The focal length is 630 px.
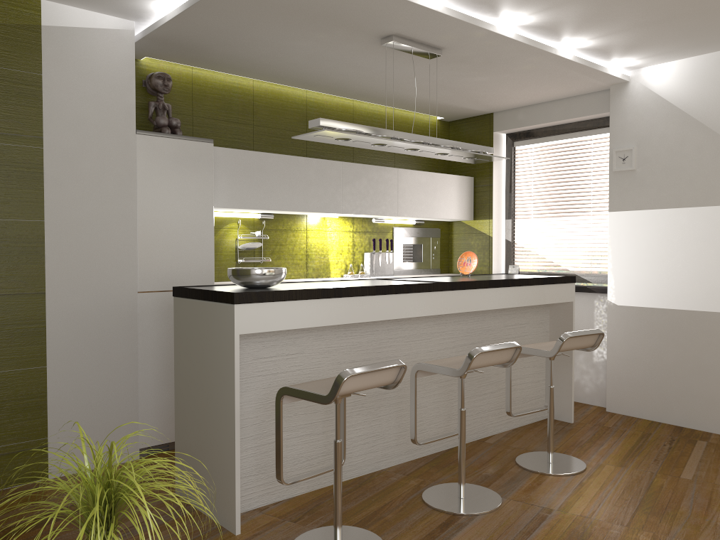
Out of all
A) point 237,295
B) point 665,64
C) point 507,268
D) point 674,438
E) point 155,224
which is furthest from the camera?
point 507,268

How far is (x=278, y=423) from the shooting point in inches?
109

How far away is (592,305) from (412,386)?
2.69 m

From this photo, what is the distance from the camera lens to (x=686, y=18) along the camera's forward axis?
3.86 meters

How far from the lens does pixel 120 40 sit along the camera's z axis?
3867 mm

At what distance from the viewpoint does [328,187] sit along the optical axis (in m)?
5.12

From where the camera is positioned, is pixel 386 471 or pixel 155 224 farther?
pixel 155 224

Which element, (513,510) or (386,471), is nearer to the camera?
(513,510)

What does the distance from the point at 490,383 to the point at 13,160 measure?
131 inches

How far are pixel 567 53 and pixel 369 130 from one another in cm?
166

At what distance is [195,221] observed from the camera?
422cm

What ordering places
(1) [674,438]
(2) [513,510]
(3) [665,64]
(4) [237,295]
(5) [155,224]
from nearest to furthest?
(4) [237,295]
(2) [513,510]
(5) [155,224]
(1) [674,438]
(3) [665,64]

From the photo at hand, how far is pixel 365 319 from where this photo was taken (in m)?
3.43

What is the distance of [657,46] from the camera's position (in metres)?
4.40

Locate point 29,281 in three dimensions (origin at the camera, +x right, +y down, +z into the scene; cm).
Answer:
(-187, 6, 356)

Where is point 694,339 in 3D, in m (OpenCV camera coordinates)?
(2.48, 0.51, 4.67)

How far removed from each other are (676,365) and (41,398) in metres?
4.38

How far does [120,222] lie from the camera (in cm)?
389

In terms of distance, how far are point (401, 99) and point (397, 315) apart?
268 centimetres

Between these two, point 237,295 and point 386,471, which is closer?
point 237,295

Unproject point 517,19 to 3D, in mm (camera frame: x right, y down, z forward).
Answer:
(969, -1545, 3886)

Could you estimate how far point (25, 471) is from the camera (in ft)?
11.7

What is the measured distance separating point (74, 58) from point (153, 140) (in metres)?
0.63
